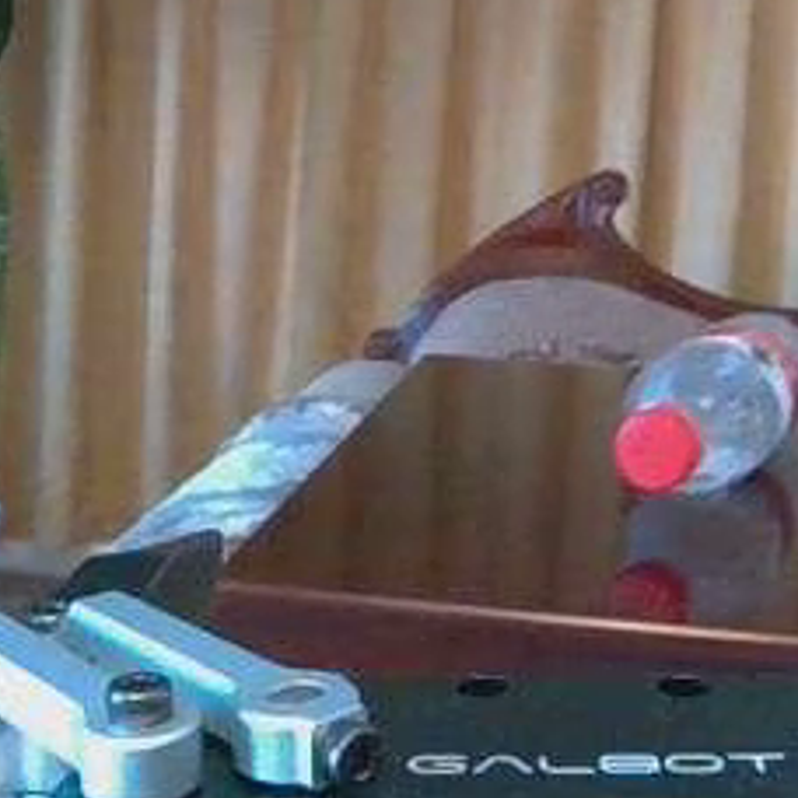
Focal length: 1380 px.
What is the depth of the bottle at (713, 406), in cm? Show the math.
True size ≈ 6.2 cm
Edges: (683, 345), (747, 473)
Apparent size = √((747 - 683)² + (473 - 345)²) = 143 px
Depth = focal length × true size / apparent size = 1380 × 6.2 / 143 = 59.8 cm
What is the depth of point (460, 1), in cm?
256.3
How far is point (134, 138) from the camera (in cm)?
262.6
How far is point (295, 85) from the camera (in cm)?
260.9
